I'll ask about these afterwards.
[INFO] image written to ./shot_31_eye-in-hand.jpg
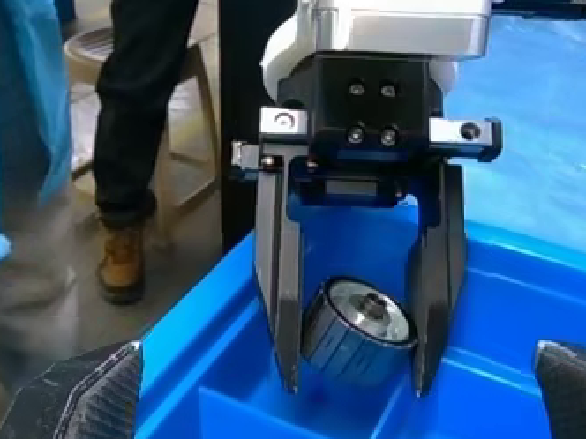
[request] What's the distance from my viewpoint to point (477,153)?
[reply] 23.6 cm
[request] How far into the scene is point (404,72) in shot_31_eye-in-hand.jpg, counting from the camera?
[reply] 22.0 cm
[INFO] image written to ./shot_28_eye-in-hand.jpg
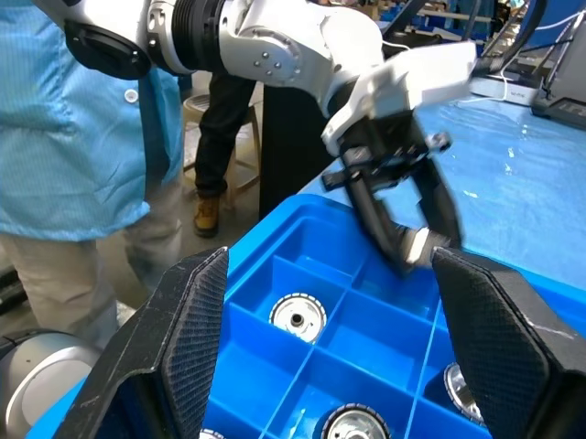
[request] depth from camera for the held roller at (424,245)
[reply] 22.8 cm
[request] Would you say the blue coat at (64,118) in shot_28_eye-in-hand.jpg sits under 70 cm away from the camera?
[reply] Yes
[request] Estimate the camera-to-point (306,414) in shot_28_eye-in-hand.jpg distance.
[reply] 18.6 cm
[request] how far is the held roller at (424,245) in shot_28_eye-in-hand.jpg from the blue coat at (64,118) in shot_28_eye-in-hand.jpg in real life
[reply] 42.4 cm
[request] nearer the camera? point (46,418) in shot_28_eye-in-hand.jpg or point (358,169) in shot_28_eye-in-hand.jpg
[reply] Point (46,418) in shot_28_eye-in-hand.jpg
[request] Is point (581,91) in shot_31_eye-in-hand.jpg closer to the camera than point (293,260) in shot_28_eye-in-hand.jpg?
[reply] No
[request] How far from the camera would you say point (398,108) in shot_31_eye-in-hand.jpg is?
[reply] 22.0 cm
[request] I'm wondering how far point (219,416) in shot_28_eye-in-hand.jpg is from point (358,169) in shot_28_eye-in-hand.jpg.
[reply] 15.8 cm
